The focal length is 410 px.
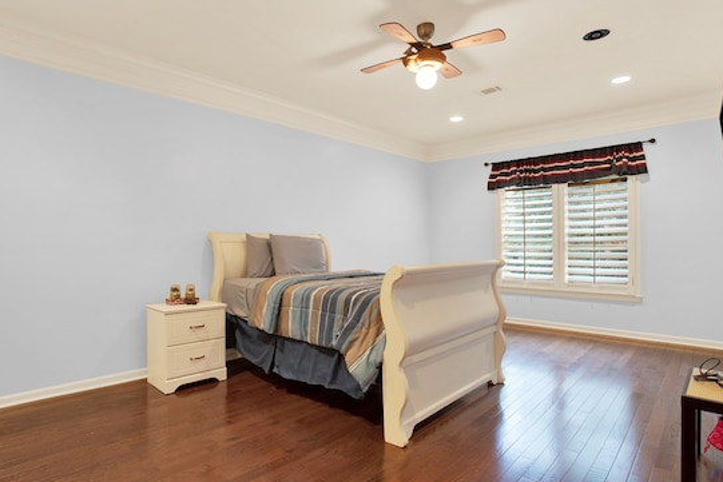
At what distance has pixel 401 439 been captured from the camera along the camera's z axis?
2.23m

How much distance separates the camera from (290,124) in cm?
448

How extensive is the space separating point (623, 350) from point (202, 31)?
4.74m

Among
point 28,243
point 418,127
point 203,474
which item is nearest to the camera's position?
point 203,474

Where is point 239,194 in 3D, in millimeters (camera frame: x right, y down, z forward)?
(-1189, -455, 3984)

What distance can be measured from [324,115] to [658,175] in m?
3.67

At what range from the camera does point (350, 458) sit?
6.90 ft

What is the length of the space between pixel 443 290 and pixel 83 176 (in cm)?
272

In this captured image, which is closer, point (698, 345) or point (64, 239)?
point (64, 239)

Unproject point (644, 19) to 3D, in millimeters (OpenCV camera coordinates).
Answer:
(1839, -1445, 2814)

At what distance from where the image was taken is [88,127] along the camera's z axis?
9.91ft

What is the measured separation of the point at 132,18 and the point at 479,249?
4.83 metres

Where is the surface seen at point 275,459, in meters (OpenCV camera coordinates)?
(-0.44, 1.11, 2.07)

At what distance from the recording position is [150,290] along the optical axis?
10.9 ft

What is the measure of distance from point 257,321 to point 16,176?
1917 mm

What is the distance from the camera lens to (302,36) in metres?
2.94

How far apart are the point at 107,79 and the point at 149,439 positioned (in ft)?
8.65

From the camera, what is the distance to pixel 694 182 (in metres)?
4.41

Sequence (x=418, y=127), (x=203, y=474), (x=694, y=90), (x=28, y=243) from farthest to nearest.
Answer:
(x=418, y=127)
(x=694, y=90)
(x=28, y=243)
(x=203, y=474)

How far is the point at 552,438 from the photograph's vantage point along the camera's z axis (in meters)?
2.38

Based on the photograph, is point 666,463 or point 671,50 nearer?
point 666,463

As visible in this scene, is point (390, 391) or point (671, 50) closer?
point (390, 391)

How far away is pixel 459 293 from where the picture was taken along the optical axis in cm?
282
